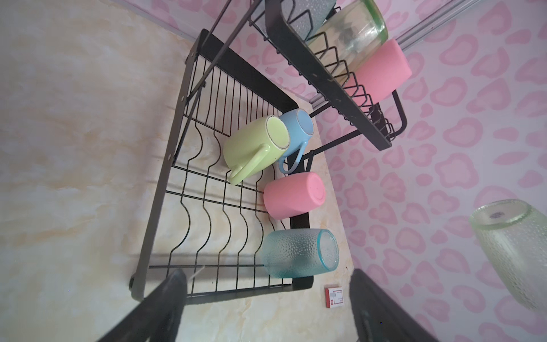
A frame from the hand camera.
Operator: Distance the end effector must still advance to draw even with the dish rack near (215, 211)?
Robot: The along-axis distance from the fingertips to the dish rack works out to 19.2 centimeters.
Operator: Robot, how far are your fingertips from the yellow-green mug?
Robot: The gap from the gripper tips to the yellow-green mug is around 22.8 centimeters.
Operator: Give the lateral move that would center the gripper on the dish rack.
Robot: In the left-right direction, the dish rack is displaced from the claw by 8.6 centimeters left.
